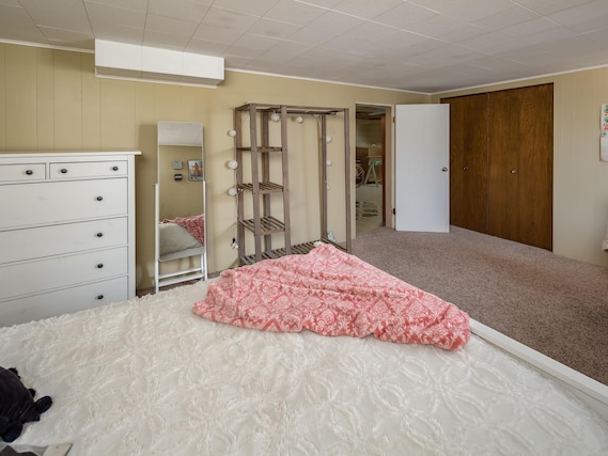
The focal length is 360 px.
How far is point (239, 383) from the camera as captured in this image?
1.19 metres

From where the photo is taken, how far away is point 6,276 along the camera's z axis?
8.10 ft

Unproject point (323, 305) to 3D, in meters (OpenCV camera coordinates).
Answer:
(0.09, 0.35, 1.59)

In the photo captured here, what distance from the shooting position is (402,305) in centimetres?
152

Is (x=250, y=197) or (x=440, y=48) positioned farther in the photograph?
(x=250, y=197)

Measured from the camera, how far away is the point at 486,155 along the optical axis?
496 centimetres

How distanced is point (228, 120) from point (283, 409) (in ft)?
10.5

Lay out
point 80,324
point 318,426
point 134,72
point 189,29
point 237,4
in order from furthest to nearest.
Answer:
point 134,72 → point 189,29 → point 237,4 → point 80,324 → point 318,426

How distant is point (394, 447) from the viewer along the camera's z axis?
36.0 inches

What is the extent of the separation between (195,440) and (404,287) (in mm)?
1118

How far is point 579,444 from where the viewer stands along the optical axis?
0.90m

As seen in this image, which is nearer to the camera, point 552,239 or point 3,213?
point 3,213

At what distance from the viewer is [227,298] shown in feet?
5.52

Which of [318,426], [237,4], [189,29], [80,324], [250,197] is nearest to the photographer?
[318,426]

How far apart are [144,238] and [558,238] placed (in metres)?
4.58

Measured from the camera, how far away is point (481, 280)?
344 cm

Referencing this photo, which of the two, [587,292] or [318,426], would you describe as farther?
[587,292]

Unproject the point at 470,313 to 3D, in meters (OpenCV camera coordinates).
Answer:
(1.30, 0.66, 2.76)

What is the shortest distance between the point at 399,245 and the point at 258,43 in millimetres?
2993

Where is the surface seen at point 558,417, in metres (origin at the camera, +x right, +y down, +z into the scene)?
(0.71, 0.53, 0.99)

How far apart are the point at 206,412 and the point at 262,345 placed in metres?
0.37

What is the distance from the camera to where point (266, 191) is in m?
3.49

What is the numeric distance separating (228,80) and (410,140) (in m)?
2.83
